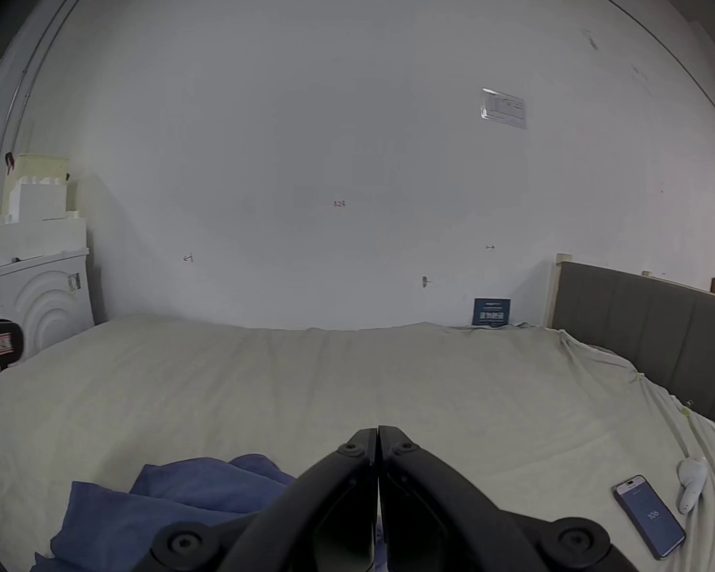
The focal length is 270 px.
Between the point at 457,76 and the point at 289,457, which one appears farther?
the point at 457,76

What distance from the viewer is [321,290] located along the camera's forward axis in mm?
1064

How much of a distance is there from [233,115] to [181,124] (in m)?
0.270

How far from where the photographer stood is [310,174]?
0.995m

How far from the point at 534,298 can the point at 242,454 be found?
1243mm

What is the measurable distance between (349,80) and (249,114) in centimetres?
42.2

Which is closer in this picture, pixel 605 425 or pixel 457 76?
pixel 605 425

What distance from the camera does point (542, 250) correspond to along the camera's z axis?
104.3 cm

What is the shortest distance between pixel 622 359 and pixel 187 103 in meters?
1.896

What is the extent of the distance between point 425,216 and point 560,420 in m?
0.835

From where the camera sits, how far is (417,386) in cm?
58.7

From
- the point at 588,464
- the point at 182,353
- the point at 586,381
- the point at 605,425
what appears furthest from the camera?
the point at 182,353

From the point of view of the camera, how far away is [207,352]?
29.13 inches

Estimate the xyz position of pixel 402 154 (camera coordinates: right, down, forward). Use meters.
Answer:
(0.165, -0.514, 0.984)

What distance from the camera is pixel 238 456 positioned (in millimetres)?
354

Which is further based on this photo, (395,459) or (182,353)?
(182,353)

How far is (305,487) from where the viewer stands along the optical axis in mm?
61

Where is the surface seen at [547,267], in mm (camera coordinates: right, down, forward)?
(858, -101, 1054)

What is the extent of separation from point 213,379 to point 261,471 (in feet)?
1.106

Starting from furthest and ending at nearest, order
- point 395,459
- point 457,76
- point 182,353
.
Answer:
point 457,76, point 182,353, point 395,459

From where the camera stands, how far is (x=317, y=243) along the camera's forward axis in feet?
3.407

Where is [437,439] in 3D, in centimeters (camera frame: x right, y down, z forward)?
(13.3, 26.0, 40.6)

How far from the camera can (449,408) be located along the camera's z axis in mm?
490
